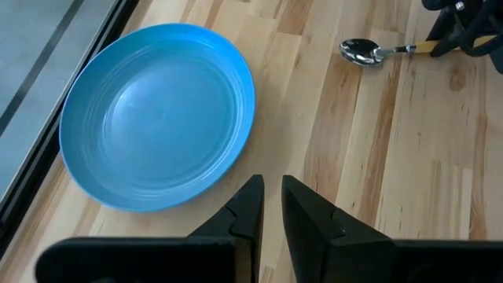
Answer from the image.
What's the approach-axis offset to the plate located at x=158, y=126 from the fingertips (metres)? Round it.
about 0.22 metres
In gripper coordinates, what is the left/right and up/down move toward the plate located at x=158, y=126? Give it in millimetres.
left: 135 millimetres, down: 36 millimetres
